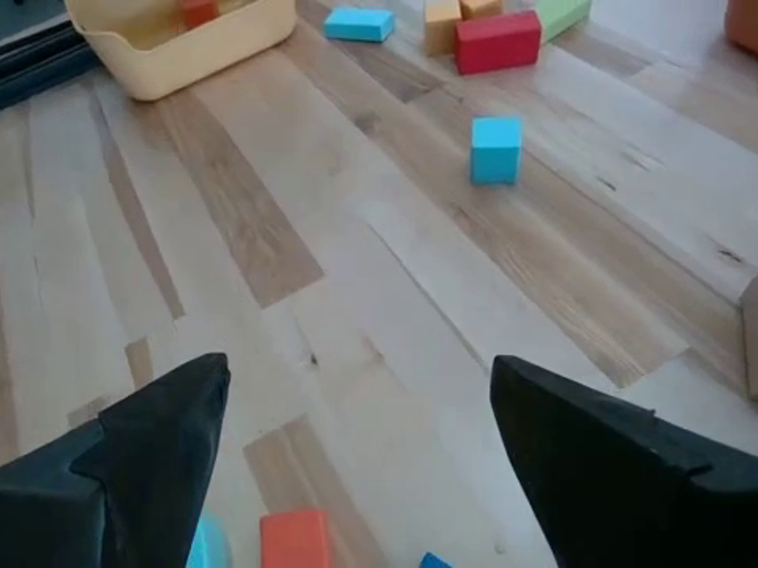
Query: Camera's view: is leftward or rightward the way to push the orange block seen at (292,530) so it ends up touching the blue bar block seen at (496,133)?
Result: Rightward
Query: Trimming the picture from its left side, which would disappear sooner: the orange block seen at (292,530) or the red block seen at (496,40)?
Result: The orange block
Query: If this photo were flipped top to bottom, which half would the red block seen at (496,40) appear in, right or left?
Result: Right
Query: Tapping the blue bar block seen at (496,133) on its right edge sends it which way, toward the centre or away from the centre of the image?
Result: Toward the centre
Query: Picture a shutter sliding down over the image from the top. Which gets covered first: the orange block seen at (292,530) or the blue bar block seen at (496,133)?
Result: The blue bar block
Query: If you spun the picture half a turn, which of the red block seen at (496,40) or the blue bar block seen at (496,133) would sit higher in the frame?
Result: The blue bar block
